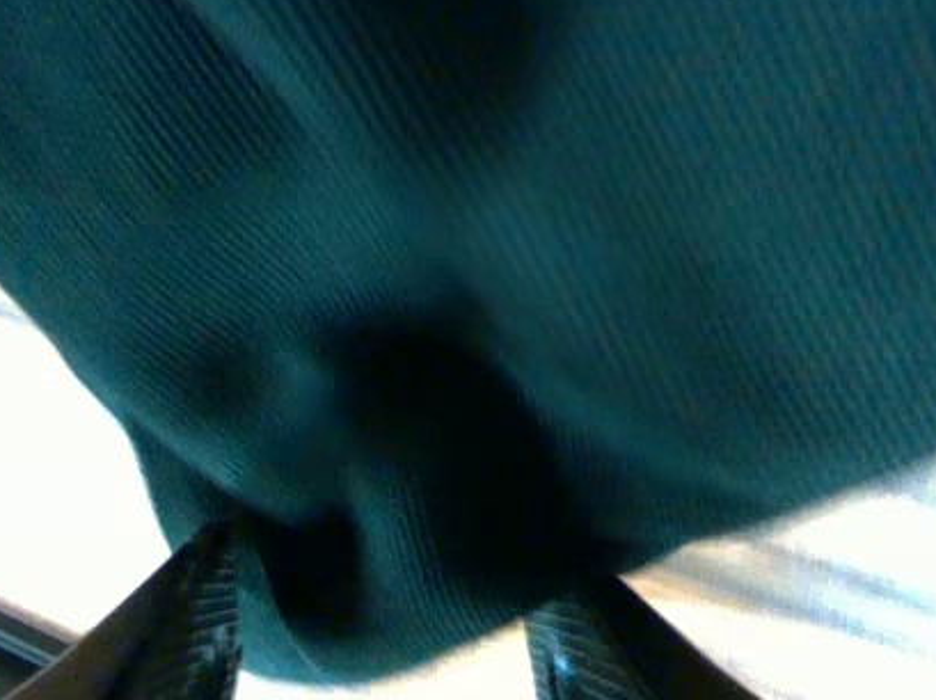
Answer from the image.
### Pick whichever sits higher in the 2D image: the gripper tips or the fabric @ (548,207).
the fabric @ (548,207)

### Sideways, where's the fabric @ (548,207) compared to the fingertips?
right by 1.3 centimeters

